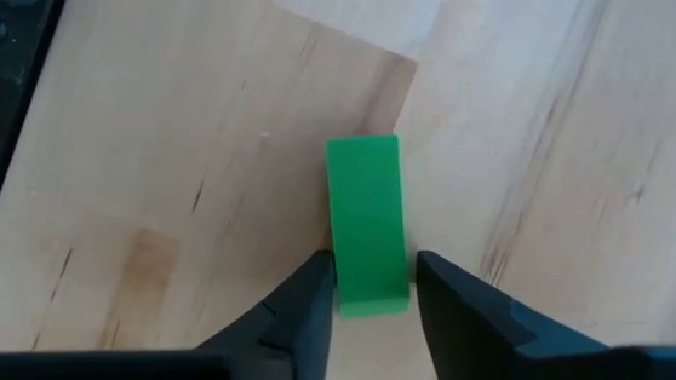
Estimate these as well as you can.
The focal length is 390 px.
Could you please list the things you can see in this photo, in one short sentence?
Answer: I can see a green rectangular block, two dark gripper fingers, a light wooden surface and part of a black object in the top left corner.
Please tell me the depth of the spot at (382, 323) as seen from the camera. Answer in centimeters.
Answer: 8.9 cm
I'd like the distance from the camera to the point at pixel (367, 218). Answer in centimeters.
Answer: 8.4 cm
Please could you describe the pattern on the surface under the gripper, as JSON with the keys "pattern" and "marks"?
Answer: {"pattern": "wood grain in joined strips", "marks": "thin dark streaks"}
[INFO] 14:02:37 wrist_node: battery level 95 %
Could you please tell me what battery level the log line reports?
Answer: It reports 95 %.
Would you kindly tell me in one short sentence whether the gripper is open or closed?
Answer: The gripper looks partly closed, with its fingers right at the sides of the object between them.
